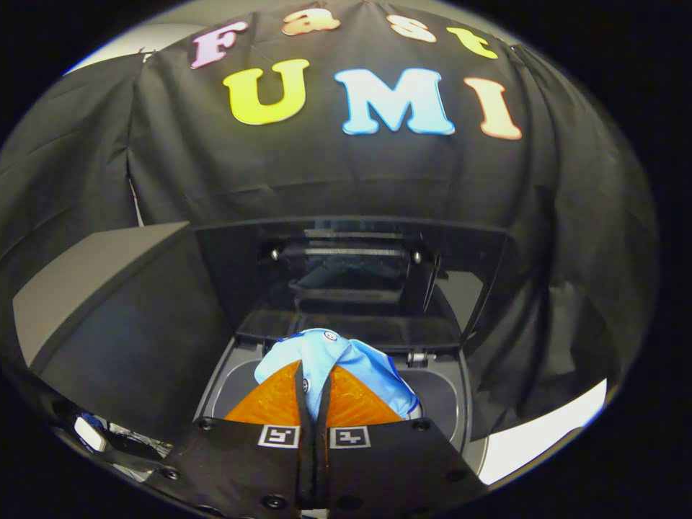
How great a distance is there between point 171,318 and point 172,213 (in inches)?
30.86

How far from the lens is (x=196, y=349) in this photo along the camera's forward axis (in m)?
0.283

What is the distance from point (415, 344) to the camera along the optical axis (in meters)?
0.327

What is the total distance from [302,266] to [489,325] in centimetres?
116.0

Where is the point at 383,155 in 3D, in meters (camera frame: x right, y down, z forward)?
(0.129, -0.390, 0.698)

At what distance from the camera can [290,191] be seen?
2.580ft

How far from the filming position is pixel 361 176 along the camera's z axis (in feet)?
2.436

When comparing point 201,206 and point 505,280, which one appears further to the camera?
point 505,280

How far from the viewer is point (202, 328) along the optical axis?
11.95 inches

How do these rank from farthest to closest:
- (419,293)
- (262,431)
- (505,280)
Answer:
(505,280) > (419,293) > (262,431)

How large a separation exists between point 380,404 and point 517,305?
1151 mm

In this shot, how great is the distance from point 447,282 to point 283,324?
0.797 ft

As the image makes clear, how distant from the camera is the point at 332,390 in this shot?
0.322 feet

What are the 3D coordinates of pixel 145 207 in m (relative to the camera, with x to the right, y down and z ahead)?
(-0.846, -0.273, 0.720)

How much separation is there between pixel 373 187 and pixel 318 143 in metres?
0.254

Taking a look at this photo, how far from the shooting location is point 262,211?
2.691ft

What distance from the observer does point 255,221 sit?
0.842 ft

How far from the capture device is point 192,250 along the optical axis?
29.2 centimetres

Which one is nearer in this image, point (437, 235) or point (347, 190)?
point (437, 235)

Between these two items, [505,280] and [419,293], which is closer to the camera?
[419,293]

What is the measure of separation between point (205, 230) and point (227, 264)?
0.059 m

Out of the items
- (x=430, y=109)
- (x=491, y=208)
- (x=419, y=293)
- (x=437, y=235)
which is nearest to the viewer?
(x=437, y=235)

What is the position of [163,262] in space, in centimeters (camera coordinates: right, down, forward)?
(-22.9, 0.2, 23.3)
